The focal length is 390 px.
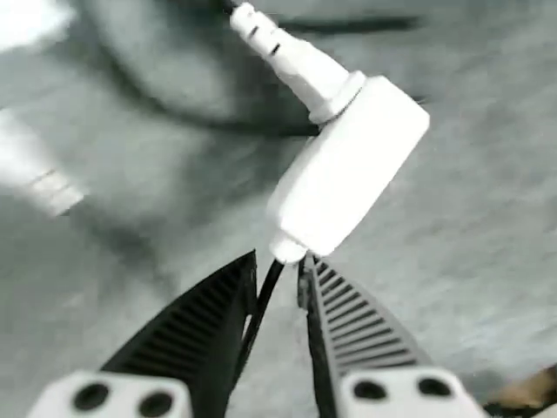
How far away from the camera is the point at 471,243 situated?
0.557 feet

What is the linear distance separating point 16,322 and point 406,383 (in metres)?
0.181

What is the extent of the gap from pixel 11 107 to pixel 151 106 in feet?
0.153

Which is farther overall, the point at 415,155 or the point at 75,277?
the point at 75,277

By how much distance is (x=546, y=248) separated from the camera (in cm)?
17.2

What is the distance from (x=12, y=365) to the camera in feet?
0.640

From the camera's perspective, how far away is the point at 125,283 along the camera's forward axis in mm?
172

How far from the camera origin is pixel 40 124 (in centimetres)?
13.6

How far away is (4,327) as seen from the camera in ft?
0.598

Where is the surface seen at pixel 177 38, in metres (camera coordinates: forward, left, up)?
(0.124, 0.032, 0.053)

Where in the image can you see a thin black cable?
[262,308]

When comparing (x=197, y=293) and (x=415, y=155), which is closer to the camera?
(x=197, y=293)

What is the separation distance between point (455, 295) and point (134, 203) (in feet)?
0.486

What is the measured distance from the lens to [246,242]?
0.533ft

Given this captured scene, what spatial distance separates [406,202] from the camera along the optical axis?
0.157 m

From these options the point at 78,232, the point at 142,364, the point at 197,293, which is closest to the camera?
the point at 142,364

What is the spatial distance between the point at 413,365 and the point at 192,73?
10.6 cm

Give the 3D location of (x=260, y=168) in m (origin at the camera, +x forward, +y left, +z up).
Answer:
(0.147, 0.006, 0.015)

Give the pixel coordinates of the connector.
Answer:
[348, 170]
